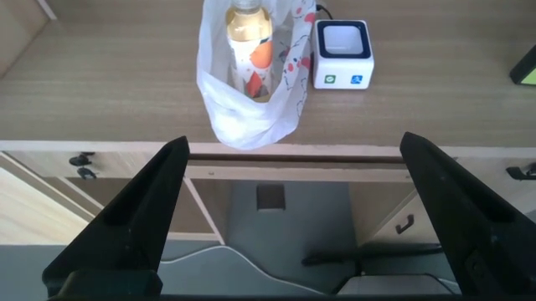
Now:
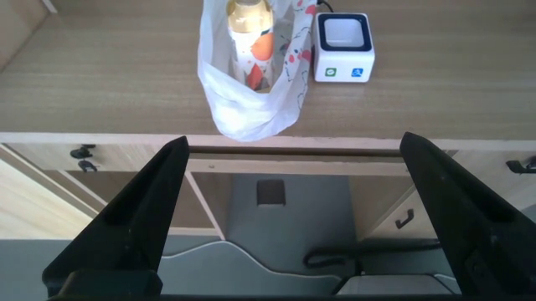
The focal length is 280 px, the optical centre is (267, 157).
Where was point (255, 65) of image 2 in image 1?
[254, 73]
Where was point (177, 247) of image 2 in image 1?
[176, 252]
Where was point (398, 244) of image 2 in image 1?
[398, 249]
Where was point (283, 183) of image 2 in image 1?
[283, 188]
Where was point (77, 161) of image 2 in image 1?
[76, 169]
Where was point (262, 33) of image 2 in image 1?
[261, 42]
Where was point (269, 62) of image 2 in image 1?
[268, 69]
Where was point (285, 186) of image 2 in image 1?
[285, 192]
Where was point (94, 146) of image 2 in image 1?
[93, 154]
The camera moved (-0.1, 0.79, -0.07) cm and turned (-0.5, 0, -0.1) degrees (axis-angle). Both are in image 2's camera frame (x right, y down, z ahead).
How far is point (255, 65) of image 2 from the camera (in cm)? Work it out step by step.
Match in image 1: (254, 73)
Lens distortion: small
Corrected for the turn = (254, 73) rotated by (0.5, 0, 0.1) degrees = (254, 70)
Disparity in y = 70 - 65 = 5 px, too small to triangulate
Estimated depth ≈ 40.7 cm
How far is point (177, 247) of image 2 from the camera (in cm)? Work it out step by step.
Match in image 1: (176, 252)
Lens distortion: small
Corrected for the turn = (176, 252) rotated by (0.5, 0, 0.1) degrees = (176, 249)
Disparity in y = 249 - 247 = 2 px, too small to triangulate
Estimated depth ≈ 103.3 cm
